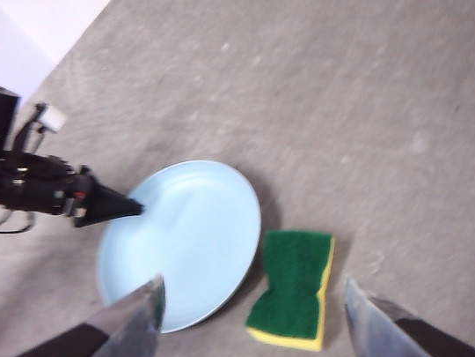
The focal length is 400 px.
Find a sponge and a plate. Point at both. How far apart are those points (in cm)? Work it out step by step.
Sponge: pixel (287, 317), depth ≈ 34.2 cm
Plate: pixel (194, 234), depth ≈ 46.0 cm
Gap across the image ≈ 11.8 cm
Depth gap = 46.0 - 34.2 = 11.8 cm
Straight-line distance = sqrt(gap across the image^2 + depth gap^2) = sqrt(11.8^2 + 11.8^2) = 16.7 cm
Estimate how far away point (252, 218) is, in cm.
43.2
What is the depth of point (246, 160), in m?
0.50
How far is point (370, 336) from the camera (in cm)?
10.9
